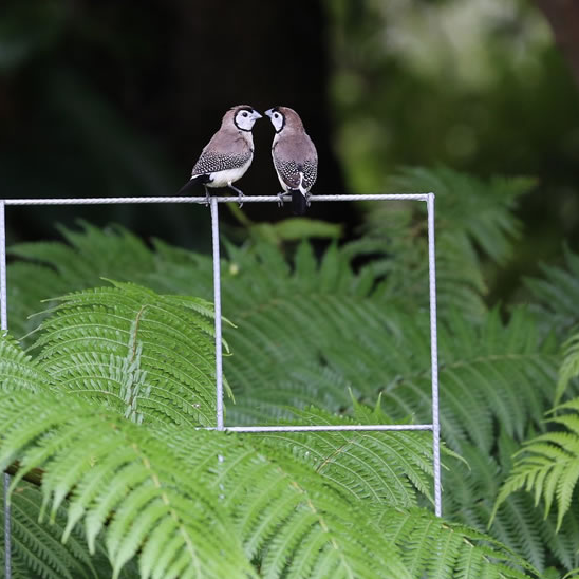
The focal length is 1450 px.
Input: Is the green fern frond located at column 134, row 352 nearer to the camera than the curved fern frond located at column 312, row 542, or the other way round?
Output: the curved fern frond
